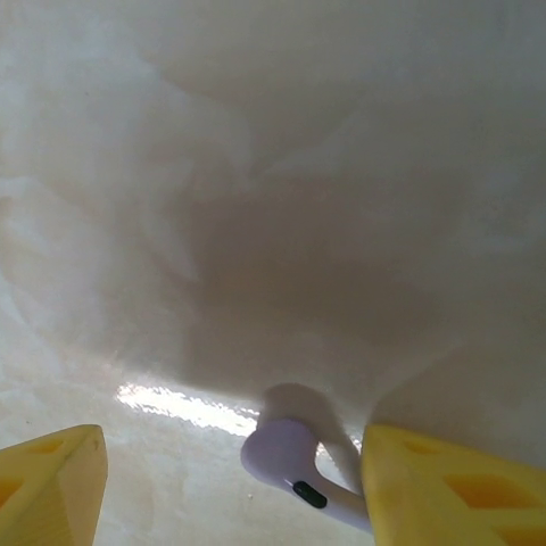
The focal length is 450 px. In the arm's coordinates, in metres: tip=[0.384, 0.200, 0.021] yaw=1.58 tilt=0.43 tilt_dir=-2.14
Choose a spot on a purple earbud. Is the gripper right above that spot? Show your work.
Purple earbud: at (280, 452)
Going straight down, the gripper lands at: (241, 436)
Error right in the picture ≈ 0.010 m
Error up in the picture ≈ 0.001 m
Picture right, in the arm's axes = (cos(yaw), sin(yaw)) = (cos(1.58), sin(1.58)) = (-0.009, 1.000)
Picture up, in the arm's axes = (-sin(yaw), cos(yaw)) = (-1.000, -0.009)
Move = error right * picture right + error up * picture up = 0.010 * (-0.009, 1.000) + 0.001 * (-1.000, -0.009) = (-0.001, 0.010) m
Target = tip + move = (0.384, 0.200) + (-0.001, 0.010) = (0.383, 0.210) m
Distance to move = sqrt((-0.001)^2 + 0.010^2) = 0.010 m
Lined up (within 0.02 m)? 0.010 < 0.02, so yes
